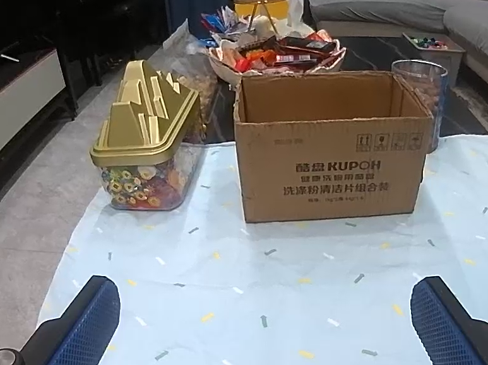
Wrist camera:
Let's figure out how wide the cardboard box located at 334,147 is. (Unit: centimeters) 22.9 cm
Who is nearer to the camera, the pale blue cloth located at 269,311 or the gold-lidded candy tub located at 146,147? the pale blue cloth
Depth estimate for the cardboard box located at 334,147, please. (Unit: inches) 17.4 in
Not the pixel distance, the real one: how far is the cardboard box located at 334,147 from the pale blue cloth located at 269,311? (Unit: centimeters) 19.9 cm
